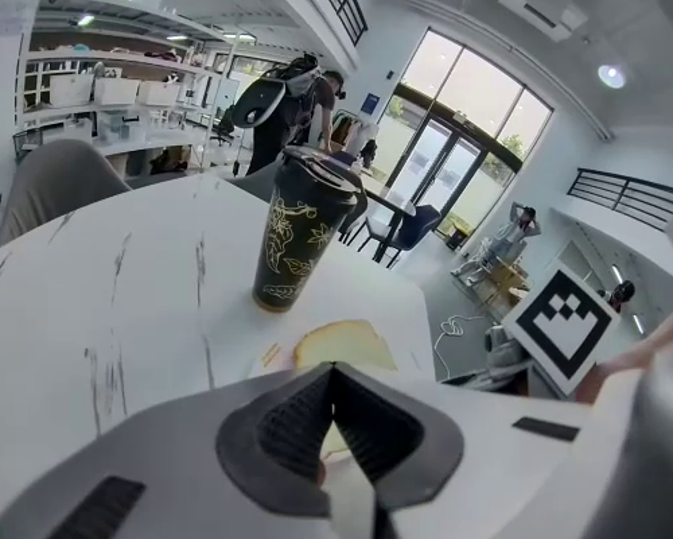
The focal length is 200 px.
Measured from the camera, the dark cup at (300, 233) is 0.193 m away.
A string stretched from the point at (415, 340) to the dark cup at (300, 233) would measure 0.304 m.
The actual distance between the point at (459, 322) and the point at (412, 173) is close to 3.604 m.
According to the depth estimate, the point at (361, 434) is 0.081 m from the camera.
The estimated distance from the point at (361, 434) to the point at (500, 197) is 5.615 m.
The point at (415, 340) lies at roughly 0.364 m from the camera.
